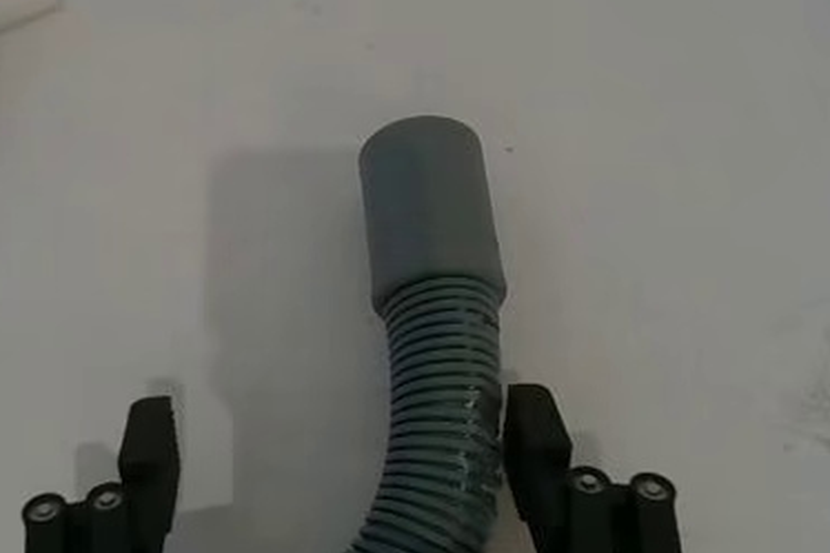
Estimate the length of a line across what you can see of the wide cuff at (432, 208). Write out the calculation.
Actual size ≈ 2.6 cm
Edges: (366, 217), (489, 201)
Apparent size = sqrt((489 - 366)^2 + (217 - 201)^2) = 124 px
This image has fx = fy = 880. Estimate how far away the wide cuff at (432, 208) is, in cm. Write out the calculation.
Depth = focal length * actual size / apparent size = 880 * 2.6 / 124 = 18.5 cm
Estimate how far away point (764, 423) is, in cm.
18.6
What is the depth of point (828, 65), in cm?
22.0
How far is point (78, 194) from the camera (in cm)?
22.5
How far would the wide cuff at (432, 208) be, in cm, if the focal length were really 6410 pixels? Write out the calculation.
Depth = focal length * actual size / apparent size = 6410 * 2.6 / 124 = 134.4 cm
